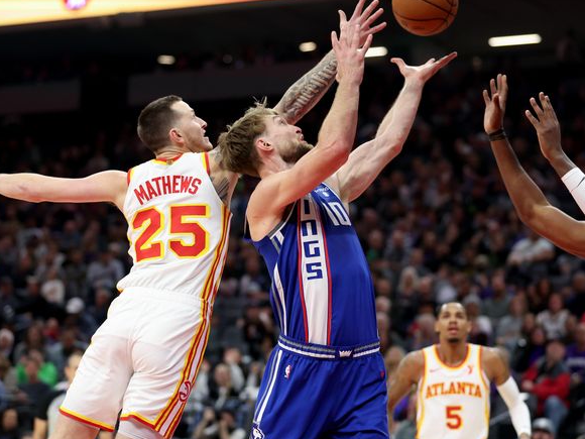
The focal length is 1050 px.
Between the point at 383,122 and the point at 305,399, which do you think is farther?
the point at 383,122

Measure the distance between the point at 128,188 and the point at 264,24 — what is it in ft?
53.9

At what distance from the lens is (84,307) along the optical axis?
16.9m

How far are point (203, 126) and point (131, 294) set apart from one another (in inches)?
40.9

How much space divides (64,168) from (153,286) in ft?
54.5

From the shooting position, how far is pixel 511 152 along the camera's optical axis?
18.5 feet

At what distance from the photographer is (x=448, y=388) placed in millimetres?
8766

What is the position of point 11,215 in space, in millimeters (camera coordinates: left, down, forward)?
(5476, -79, 20484)

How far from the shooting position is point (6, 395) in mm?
14245

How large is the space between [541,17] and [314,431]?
667 inches

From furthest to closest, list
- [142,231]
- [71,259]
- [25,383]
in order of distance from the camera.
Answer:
[71,259] → [25,383] → [142,231]

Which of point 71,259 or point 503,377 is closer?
point 503,377

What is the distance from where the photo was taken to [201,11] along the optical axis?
56.3 feet

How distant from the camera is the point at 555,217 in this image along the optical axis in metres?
5.72

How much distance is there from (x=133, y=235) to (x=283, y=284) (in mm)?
1113

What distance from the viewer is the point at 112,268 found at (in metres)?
17.5

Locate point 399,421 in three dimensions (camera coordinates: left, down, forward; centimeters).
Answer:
(-122, 229, 1190)

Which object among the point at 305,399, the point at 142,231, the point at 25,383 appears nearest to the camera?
the point at 305,399

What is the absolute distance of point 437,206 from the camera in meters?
17.2

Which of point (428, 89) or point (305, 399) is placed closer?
point (305, 399)

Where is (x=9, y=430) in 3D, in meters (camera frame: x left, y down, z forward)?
(3.48, 2.60, 12.95)

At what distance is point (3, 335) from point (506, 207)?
26.4 ft

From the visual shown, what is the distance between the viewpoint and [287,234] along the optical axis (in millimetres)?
4918
